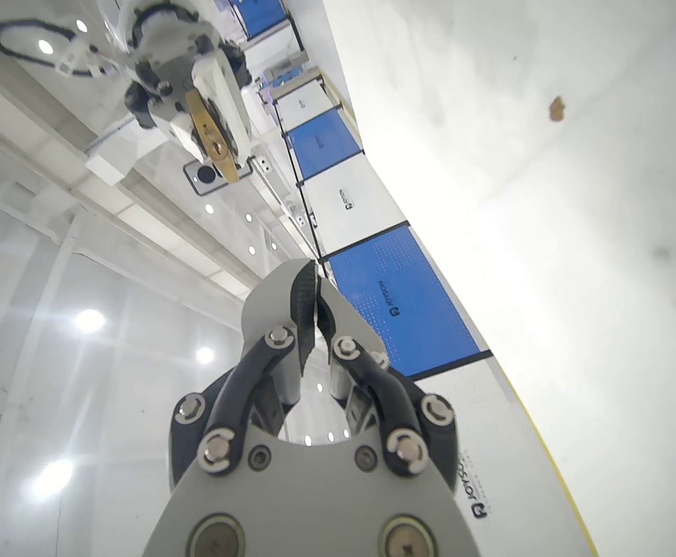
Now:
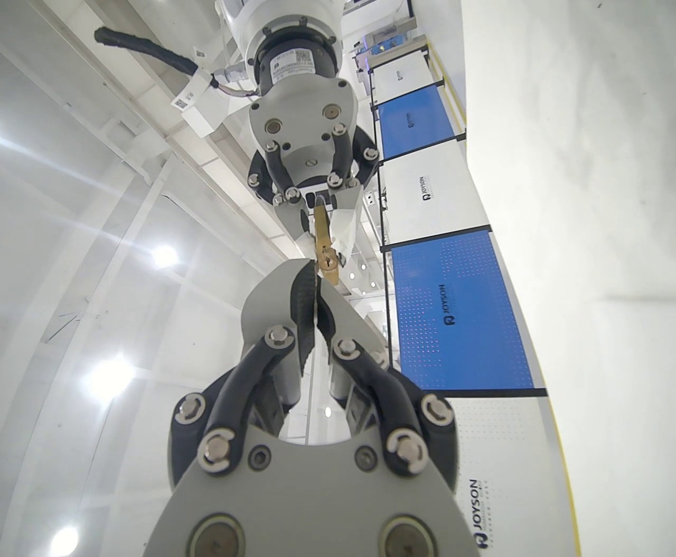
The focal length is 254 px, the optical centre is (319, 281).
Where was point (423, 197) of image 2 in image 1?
[346, 207]
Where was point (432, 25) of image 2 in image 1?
[321, 55]
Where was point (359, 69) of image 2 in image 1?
[264, 102]
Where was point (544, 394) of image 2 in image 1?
[490, 355]
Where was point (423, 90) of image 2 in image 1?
[325, 114]
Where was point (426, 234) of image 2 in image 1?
[356, 239]
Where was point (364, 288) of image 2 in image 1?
hidden
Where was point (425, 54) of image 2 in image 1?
[321, 82]
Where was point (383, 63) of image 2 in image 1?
[284, 94]
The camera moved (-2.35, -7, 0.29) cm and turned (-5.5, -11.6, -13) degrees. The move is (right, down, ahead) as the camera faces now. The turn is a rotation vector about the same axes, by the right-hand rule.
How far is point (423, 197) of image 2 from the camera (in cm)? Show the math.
Match in image 1: (346, 207)
Lens distortion: small
With the camera's turn undone = (346, 207) rotated by (5.5, 11.6, 13) degrees = (422, 190)
Disparity in y = 190 - 197 = -7 px, too small to triangulate
Estimated depth ≈ 291.9 cm
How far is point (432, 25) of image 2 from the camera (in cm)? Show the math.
Match in image 1: (321, 55)
Lens distortion: too large to triangulate
Estimated depth ≈ 340.2 cm
